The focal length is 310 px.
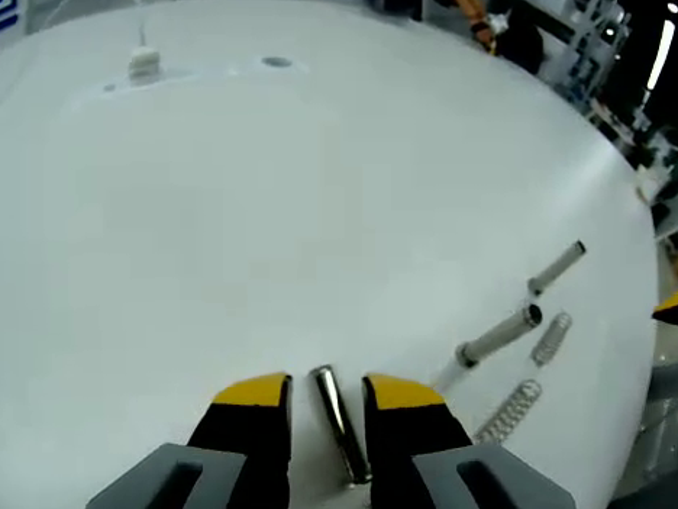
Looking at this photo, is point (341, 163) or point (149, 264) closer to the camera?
point (149, 264)

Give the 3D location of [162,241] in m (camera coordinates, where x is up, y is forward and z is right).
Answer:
(0.006, 0.157, -0.102)

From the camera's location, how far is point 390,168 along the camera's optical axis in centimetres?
25.3

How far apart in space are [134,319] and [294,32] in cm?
53.6

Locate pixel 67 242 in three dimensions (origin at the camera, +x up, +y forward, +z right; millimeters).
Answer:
(3, 134, -165)

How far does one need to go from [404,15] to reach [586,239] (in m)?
0.855

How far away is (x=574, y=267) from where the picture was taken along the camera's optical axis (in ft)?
0.844

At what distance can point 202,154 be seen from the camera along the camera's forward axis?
205mm

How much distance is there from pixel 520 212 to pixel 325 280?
0.760 feet

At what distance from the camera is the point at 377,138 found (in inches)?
10.95

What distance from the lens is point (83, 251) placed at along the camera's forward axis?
135 mm

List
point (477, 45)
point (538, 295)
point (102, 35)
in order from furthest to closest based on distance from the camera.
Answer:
point (477, 45) → point (102, 35) → point (538, 295)

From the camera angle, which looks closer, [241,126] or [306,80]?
[241,126]

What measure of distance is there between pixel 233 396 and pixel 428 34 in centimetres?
114.6

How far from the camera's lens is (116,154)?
7.17 inches

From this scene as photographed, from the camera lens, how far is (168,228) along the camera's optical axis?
163 mm

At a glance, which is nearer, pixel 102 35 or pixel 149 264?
pixel 149 264

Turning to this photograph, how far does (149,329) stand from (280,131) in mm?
190

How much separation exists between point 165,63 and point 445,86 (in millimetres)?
443

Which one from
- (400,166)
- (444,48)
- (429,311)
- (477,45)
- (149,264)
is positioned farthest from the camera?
(477,45)

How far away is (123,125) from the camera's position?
0.661 ft

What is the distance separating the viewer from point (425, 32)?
2.722ft

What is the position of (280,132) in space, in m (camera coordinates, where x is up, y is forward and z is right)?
(0.103, 0.244, -0.050)
